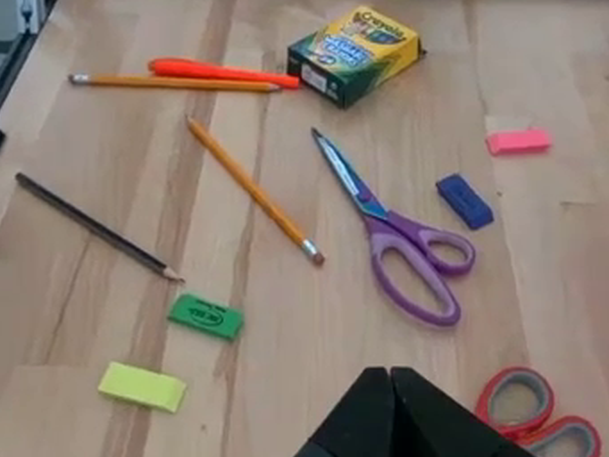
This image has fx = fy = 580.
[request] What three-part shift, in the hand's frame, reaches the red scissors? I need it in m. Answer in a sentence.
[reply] I can touch the red scissors with my fingertips by moving 0.105 meters to the right, 0.138 meters down and 0.190 meters forward.
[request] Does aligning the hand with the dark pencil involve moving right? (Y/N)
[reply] N
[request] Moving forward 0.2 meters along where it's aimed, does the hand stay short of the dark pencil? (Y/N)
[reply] Y
